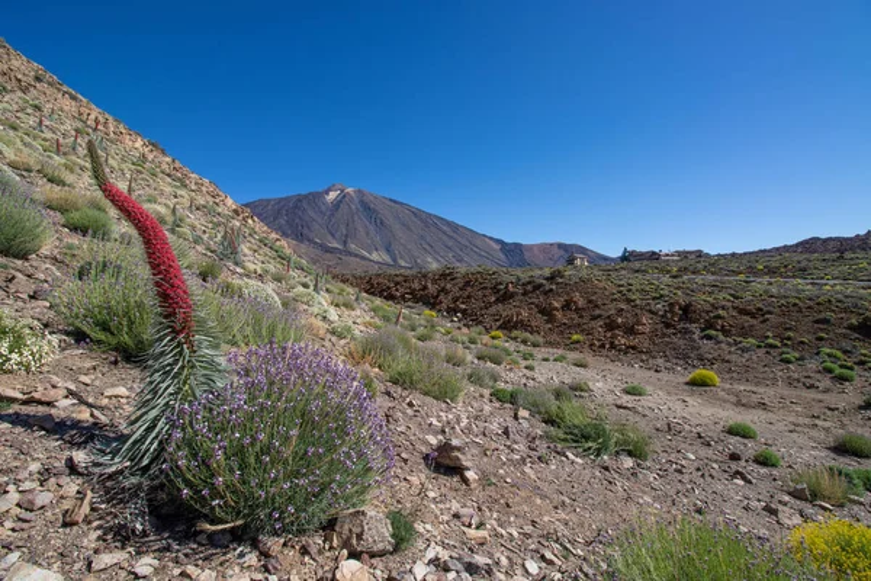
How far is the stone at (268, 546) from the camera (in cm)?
204.9
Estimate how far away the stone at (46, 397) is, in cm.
262.5
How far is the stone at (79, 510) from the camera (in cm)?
188.8
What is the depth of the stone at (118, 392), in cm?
297.7
